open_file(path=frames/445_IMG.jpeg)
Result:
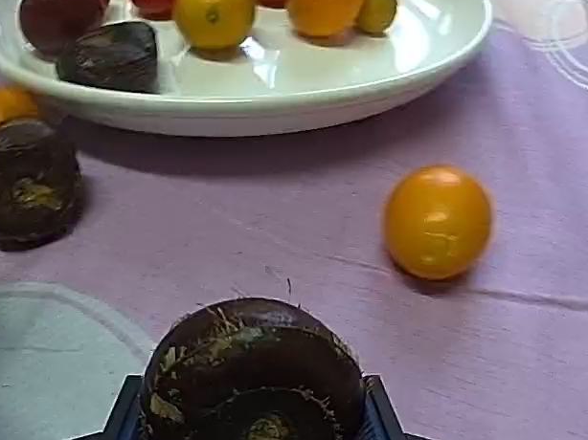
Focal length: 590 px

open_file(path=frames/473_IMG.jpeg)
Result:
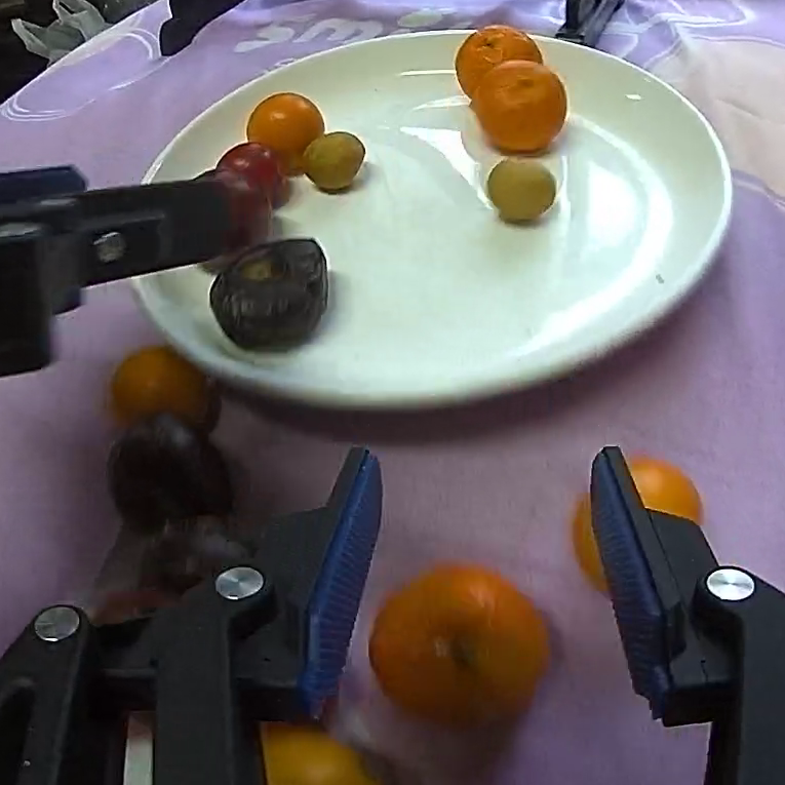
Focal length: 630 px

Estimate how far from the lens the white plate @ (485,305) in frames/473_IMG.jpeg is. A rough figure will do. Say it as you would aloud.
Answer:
nine inches
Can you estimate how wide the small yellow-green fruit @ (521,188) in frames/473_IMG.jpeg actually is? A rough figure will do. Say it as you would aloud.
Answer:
one inch
